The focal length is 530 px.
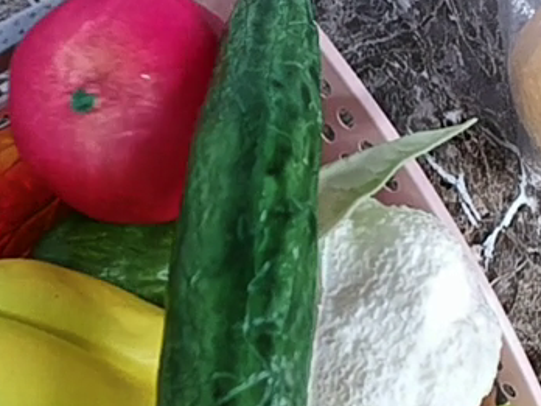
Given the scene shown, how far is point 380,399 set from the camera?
13.2 cm

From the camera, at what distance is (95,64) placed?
0.128 m

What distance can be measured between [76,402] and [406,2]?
312 mm

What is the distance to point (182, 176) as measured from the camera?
141 mm

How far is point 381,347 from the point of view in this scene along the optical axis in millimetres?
136

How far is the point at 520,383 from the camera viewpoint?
197 millimetres

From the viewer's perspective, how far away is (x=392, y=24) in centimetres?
31.9

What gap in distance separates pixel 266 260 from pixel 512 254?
0.875ft

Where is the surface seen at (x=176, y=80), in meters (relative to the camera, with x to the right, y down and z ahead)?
(-0.023, -0.031, 0.131)

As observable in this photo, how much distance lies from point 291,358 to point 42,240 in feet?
0.371

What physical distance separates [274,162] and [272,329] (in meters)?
0.031

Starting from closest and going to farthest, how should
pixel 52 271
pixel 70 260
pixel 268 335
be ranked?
pixel 268 335 < pixel 52 271 < pixel 70 260

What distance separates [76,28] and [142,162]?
40mm

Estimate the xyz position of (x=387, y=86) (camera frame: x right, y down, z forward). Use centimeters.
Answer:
(7.0, -6.8, 30.5)

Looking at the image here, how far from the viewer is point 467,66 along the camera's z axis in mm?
334

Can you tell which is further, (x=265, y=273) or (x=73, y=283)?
(x=73, y=283)

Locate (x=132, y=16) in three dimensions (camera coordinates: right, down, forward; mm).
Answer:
(-35, -49, 131)

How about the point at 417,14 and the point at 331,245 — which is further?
the point at 417,14

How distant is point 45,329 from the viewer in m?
0.128

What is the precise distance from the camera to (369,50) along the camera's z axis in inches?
12.10

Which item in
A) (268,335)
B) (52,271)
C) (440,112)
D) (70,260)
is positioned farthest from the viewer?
(440,112)

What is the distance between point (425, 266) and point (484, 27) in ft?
0.918
